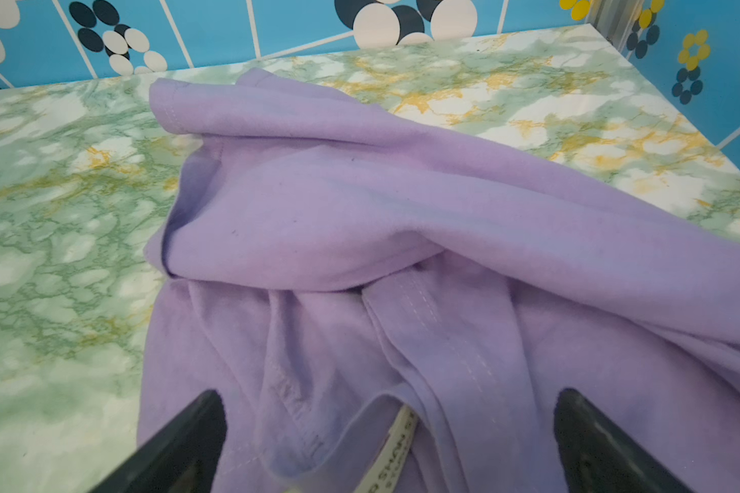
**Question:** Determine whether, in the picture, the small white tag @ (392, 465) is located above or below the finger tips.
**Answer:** below

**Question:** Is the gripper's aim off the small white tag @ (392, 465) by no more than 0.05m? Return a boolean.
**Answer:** true

